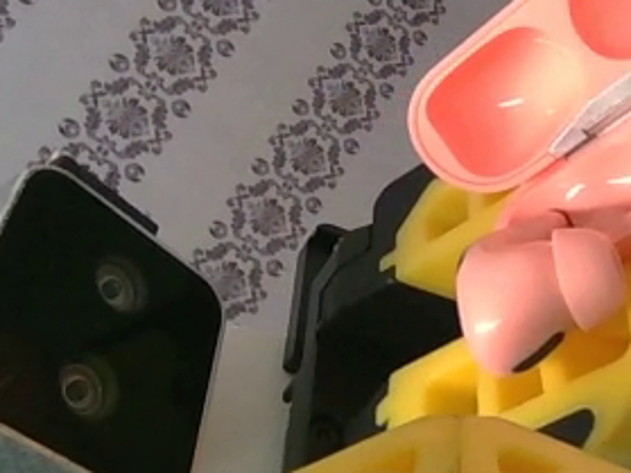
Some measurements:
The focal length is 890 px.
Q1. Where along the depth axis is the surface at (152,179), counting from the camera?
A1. Somewhere near 69.8 centimeters.

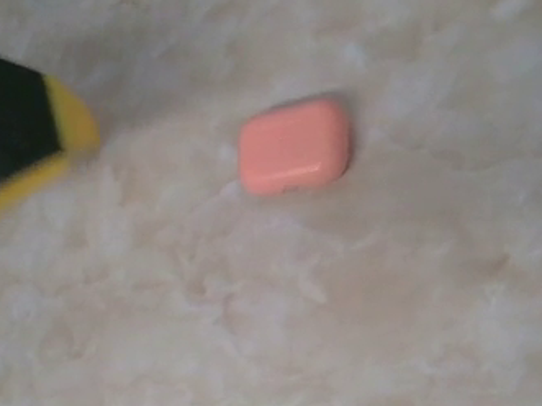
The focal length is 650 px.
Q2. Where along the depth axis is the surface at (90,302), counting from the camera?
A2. Somewhere near 37.4 centimeters.

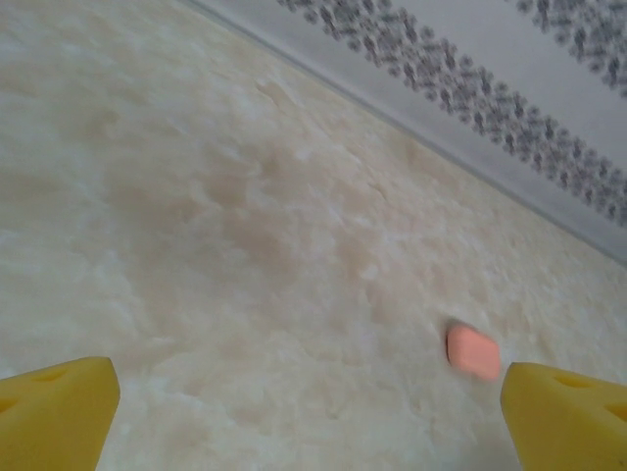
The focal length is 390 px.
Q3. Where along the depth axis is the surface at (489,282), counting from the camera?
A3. Somewhere near 45.9 centimeters.

